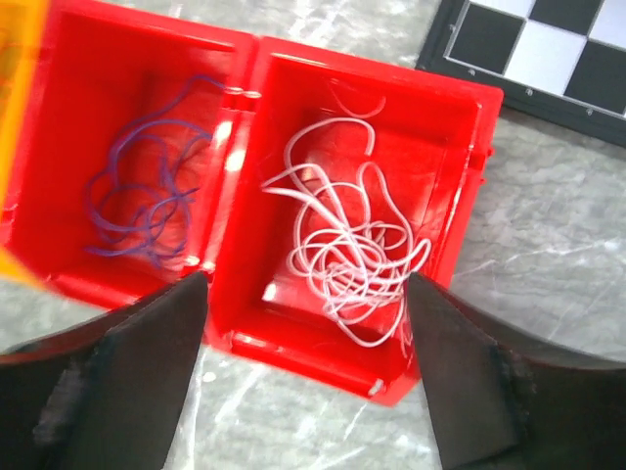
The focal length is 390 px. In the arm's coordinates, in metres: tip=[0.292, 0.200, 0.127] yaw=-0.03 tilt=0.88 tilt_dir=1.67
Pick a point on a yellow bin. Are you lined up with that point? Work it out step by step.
Yellow bin: pixel (22, 17)
Where the gripper would land if lowered straight down: (341, 259)
Offset right in the picture ≈ -0.164 m
Offset up in the picture ≈ 0.136 m
Picture right, in the arm's axes = (cos(yaw), sin(yaw)) = (cos(-0.03), sin(-0.03)) = (1.000, -0.030)
Picture up, in the arm's axes = (-sin(yaw), cos(yaw)) = (0.030, 1.000)
Move = offset right · picture right + offset up · picture up = -0.164 · (1.000, -0.030) + 0.136 · (0.030, 1.000) = (-0.160, 0.141) m
Target = tip + move = (0.292, 0.200) + (-0.160, 0.141) = (0.132, 0.341) m
Length of the move = √((-0.160)² + 0.141²) = 0.213 m
Lined up (within 0.02 m)? 0.213 ≥ 0.02, so no
